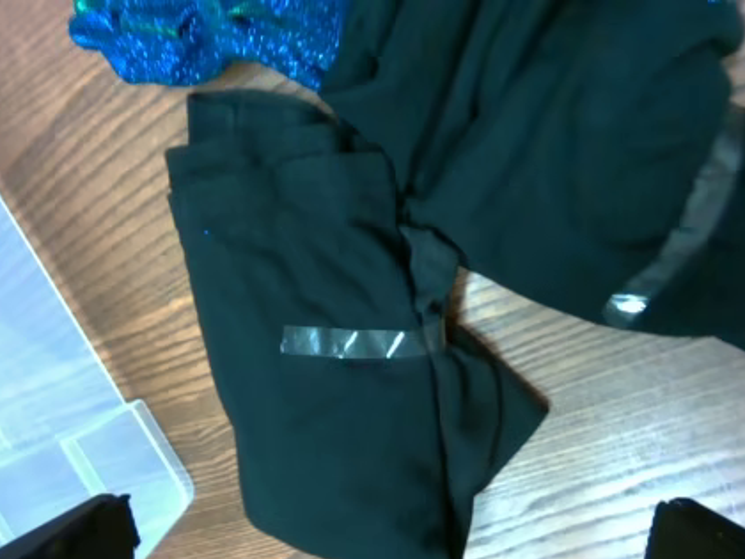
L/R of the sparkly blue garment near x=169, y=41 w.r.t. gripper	Left
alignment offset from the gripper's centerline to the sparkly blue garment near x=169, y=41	Left 93 mm, up 77 mm
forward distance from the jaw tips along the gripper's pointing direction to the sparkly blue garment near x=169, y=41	192 mm
